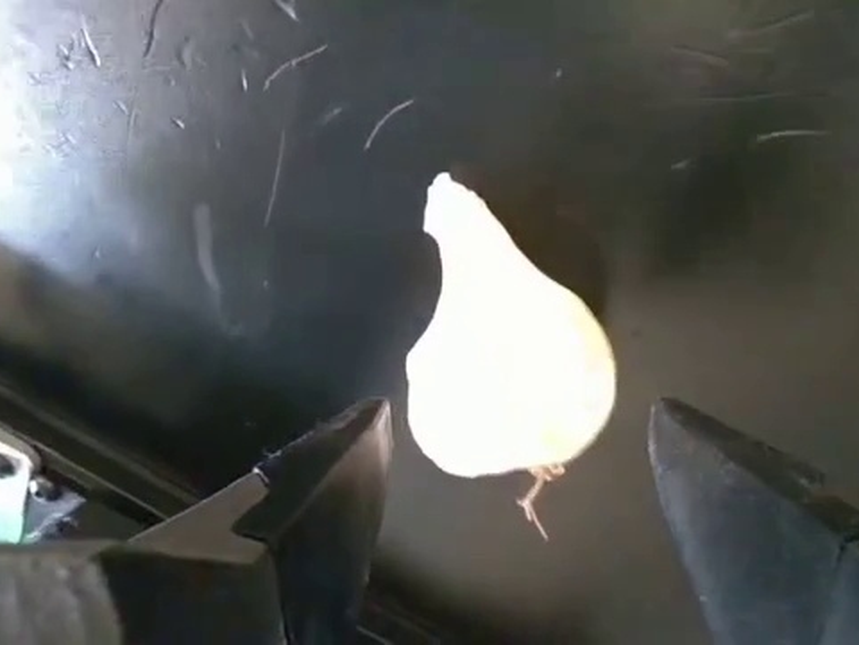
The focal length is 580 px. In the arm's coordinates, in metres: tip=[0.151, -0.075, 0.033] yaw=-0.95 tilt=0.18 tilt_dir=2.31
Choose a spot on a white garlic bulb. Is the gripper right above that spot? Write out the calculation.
White garlic bulb: pixel (507, 350)
Spot straight below the gripper: (529, 423)
Offset right in the picture ≈ -0.005 m
Offset up in the picture ≈ 0.012 m
Picture right, in the arm's axes = (cos(yaw), sin(yaw)) = (cos(-0.95), sin(-0.95)) = (0.582, -0.813)
Picture up, in the arm's axes = (-sin(yaw), cos(yaw)) = (0.813, 0.582)
Move = offset right · picture right + offset up · picture up = -0.005 · (0.582, -0.813) + 0.012 · (0.813, 0.582) = (0.007, 0.011) m
New position = tip + move = (0.151, -0.075) + (0.007, 0.011) = (0.158, -0.064) m
Length of the move = √(0.007² + 0.011²) = 0.013 m
Lined up (within 0.02 m)? 0.013 < 0.02, so yes
